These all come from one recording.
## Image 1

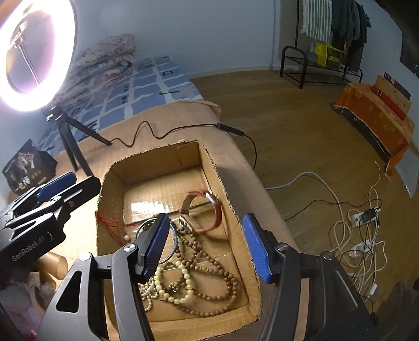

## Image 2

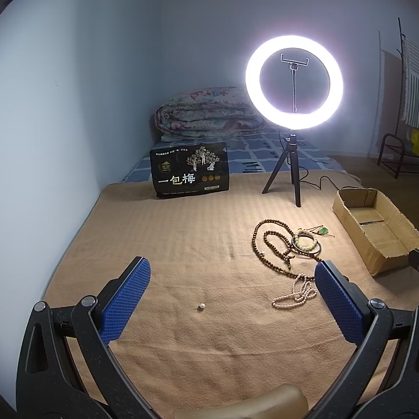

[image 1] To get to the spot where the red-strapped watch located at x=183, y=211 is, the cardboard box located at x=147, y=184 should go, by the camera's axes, 7.2 cm right, 3.8 cm down and 4.1 cm back.
